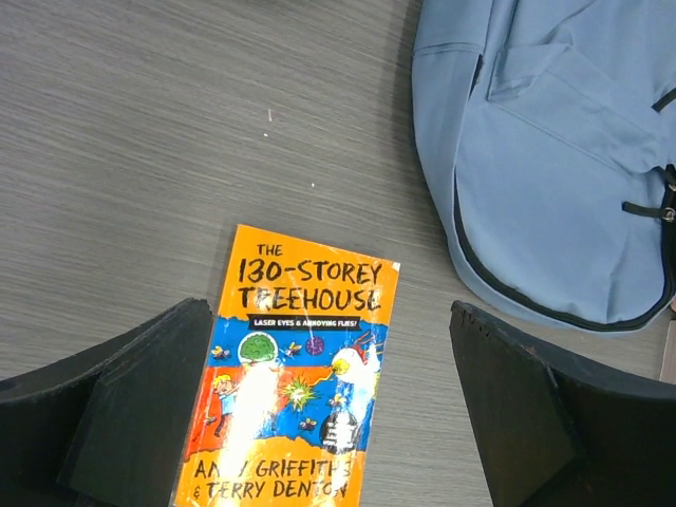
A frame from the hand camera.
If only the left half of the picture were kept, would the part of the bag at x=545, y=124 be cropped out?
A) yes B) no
A)
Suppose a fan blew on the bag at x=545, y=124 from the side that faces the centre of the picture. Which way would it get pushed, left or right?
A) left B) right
B)
